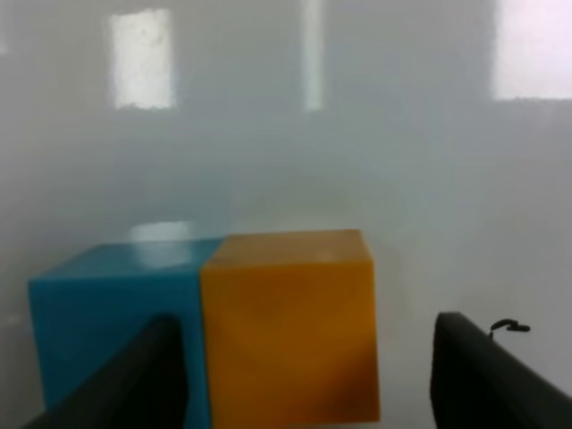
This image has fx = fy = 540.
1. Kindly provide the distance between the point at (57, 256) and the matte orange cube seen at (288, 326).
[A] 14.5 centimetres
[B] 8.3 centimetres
[B] 8.3 centimetres
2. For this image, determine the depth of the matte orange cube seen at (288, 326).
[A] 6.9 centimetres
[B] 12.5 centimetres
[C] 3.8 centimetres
[B] 12.5 centimetres
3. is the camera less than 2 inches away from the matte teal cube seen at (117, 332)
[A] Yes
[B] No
[B] No
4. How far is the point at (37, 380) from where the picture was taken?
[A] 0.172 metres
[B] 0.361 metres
[A] 0.172 metres
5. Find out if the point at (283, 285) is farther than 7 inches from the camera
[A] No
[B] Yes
[A] No
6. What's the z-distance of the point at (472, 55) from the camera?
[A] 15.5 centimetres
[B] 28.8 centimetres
[A] 15.5 centimetres
